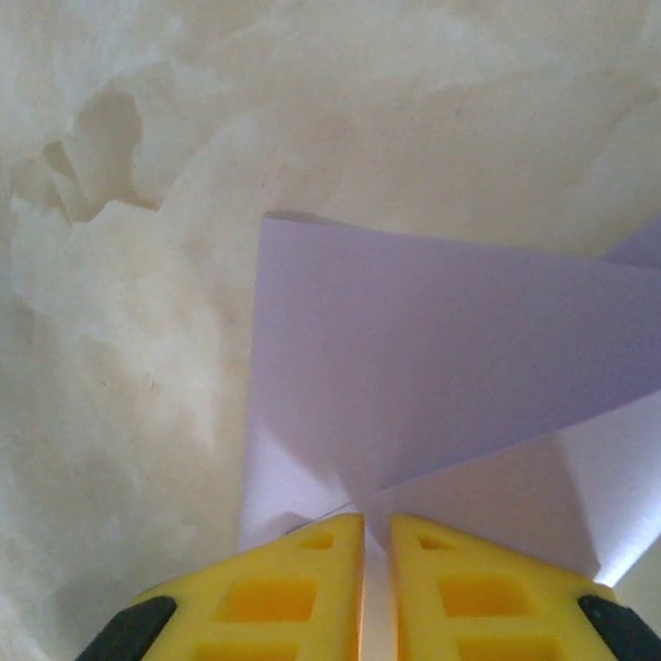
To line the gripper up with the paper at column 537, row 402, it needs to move 0.022 m right.
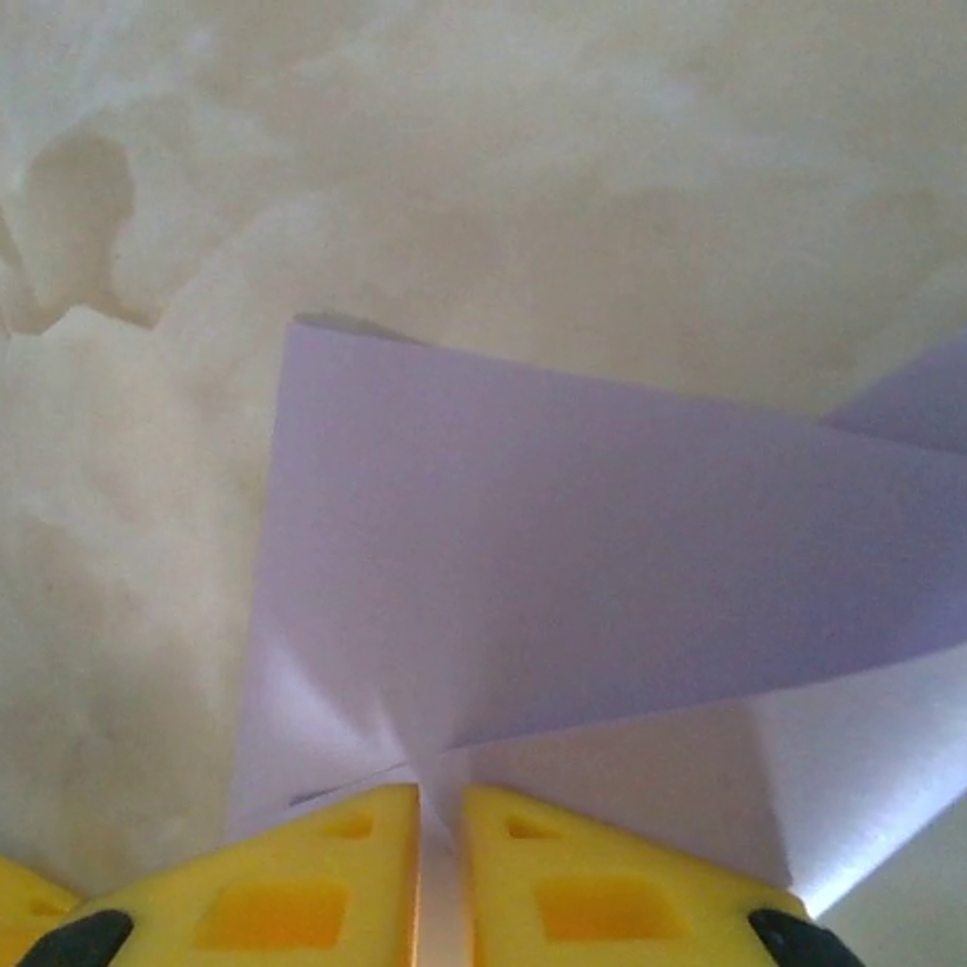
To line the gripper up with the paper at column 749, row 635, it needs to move 0.027 m right.
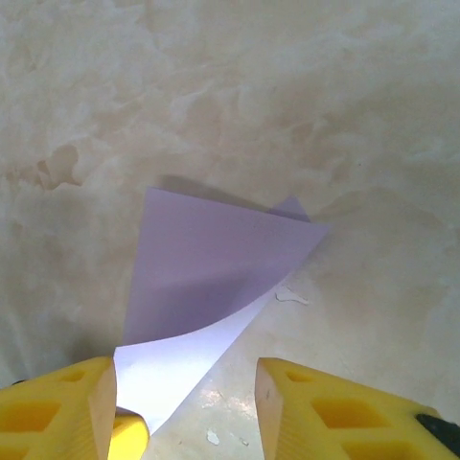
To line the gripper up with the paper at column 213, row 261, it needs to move 0.013 m right.
